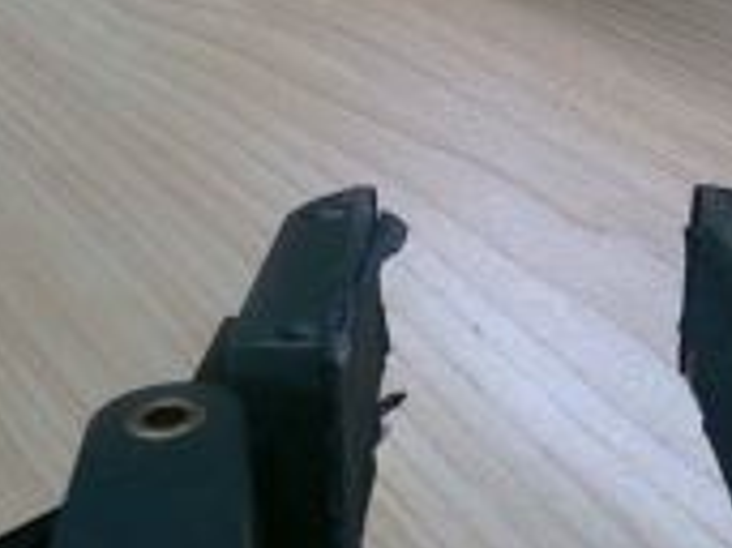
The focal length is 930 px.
[INFO] pixel 490,19 distance from viewpoint: 24 centimetres
[INFO] pixel 657,413 ↔ pixel 490,19 distance: 11 centimetres
[INFO] pixel 147,23 depth beyond pixel 447,177: 7 centimetres
[INFO] sensor-to-pixel 657,413 distance: 17 centimetres
